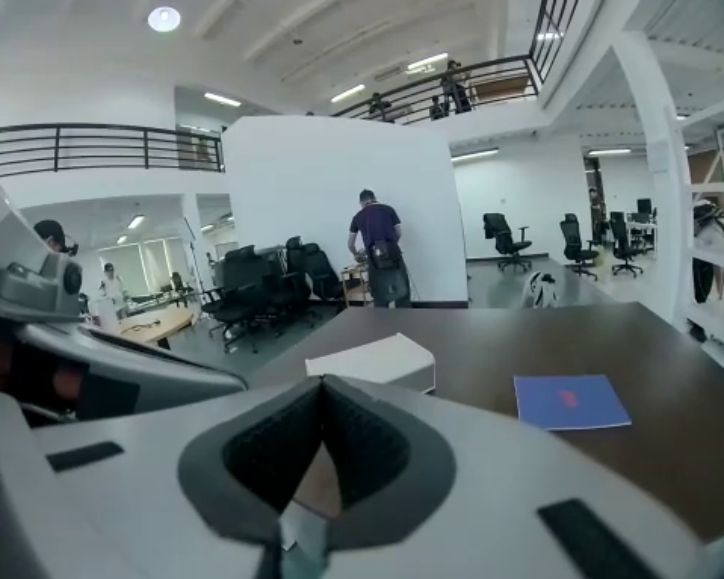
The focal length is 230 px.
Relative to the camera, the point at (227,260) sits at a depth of 2.77 metres.
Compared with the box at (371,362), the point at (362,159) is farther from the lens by 2.21 metres.
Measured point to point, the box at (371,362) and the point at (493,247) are 5.28 metres apart.
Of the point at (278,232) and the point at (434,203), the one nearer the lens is the point at (434,203).
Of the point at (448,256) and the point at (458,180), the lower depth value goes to the point at (448,256).
